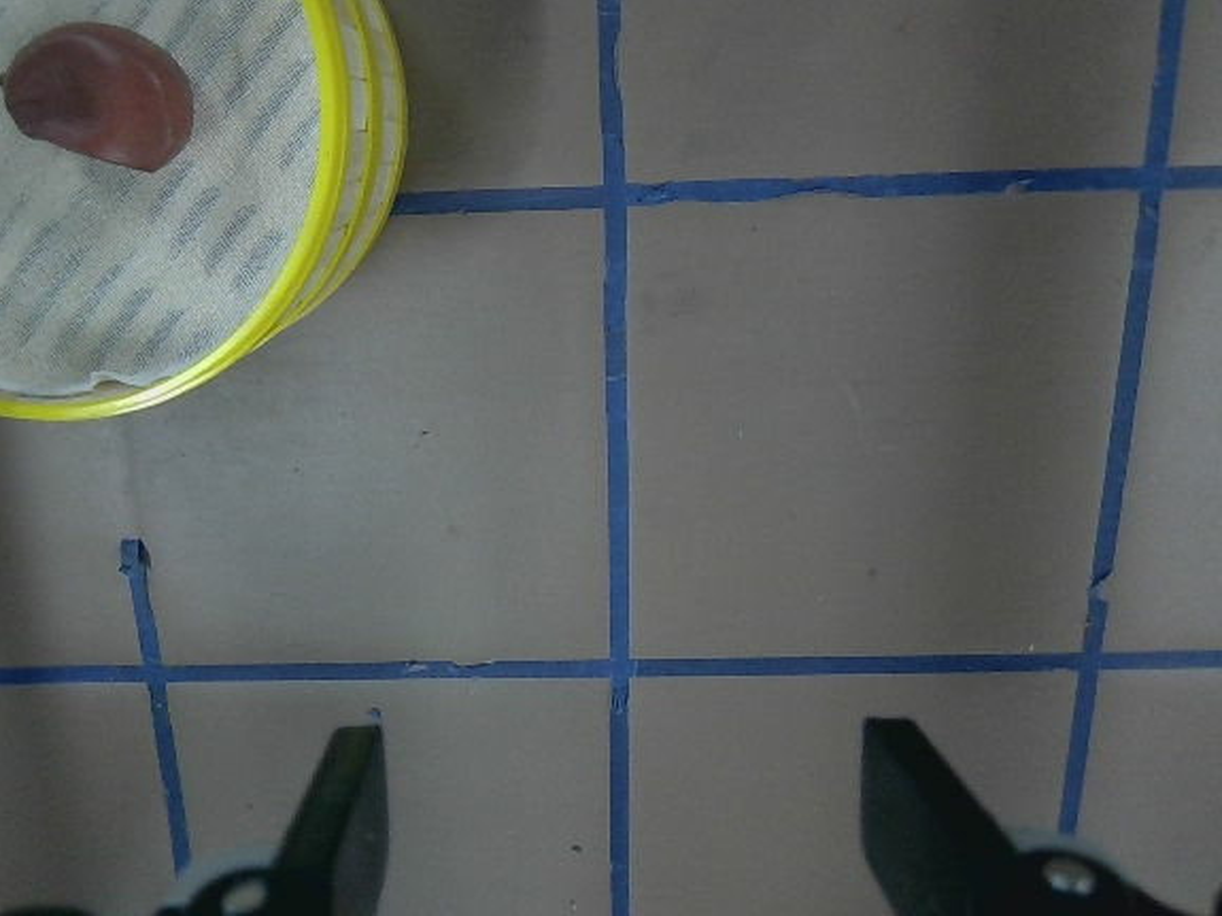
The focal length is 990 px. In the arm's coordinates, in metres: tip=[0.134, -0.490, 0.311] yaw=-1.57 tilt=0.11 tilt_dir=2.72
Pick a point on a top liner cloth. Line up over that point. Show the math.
Top liner cloth: at (47, 268)
Where the gripper would land: (601, 390)
Gap right in the picture ≈ -0.209 m
Gap up in the picture ≈ 0.068 m
Picture right, in the arm's axes = (cos(yaw), sin(yaw)) = (cos(-1.57), sin(-1.57)) = (0.001, -1.000)
Picture up, in the arm's axes = (-sin(yaw), cos(yaw)) = (1.000, 0.001)
Move = gap right · picture right + gap up · picture up = -0.209 · (0.001, -1.000) + 0.068 · (1.000, 0.001) = (0.068, 0.209) m
Goal = tip + move = (0.134, -0.490) + (0.068, 0.209) = (0.202, -0.281) m
Distance to move = √(0.068² + 0.209²) = 0.220 m
Lined up before moving (within 0.02 m)? 0.220 ≥ 0.02, so no
